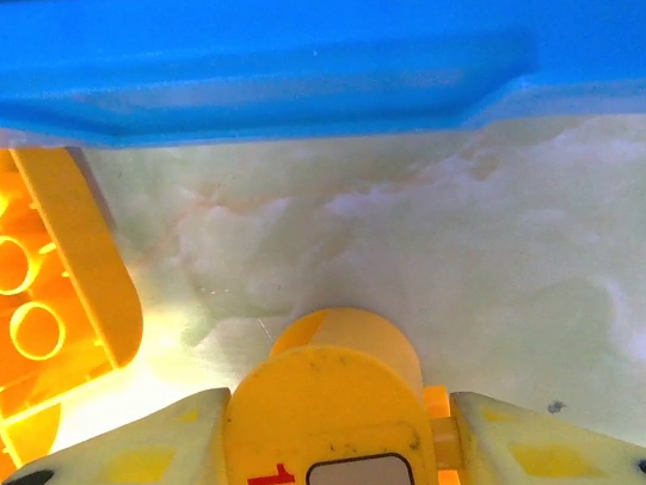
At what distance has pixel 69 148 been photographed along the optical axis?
12.2cm

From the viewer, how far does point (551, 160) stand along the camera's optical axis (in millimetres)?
103

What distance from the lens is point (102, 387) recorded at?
0.415ft

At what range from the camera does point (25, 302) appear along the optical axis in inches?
4.29

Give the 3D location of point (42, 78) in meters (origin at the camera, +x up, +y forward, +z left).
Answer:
(0.022, 0.061, 0.037)

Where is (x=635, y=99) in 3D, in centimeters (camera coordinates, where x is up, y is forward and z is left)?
(2.0, 6.3, -4.4)

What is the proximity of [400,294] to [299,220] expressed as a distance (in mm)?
30

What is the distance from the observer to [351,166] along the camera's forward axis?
0.111m

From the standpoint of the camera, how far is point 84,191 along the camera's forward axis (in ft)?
0.373

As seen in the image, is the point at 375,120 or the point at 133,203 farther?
the point at 133,203

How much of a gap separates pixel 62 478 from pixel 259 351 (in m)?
0.058

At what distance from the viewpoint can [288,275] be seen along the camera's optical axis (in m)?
0.116

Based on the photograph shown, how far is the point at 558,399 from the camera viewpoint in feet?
0.356

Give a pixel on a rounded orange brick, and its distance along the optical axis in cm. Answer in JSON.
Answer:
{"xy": [346, 352], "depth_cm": 7.6}

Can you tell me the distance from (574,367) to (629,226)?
0.035 meters

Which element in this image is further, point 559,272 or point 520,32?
point 559,272

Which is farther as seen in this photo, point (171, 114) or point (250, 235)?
point (250, 235)

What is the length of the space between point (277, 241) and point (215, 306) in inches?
0.92
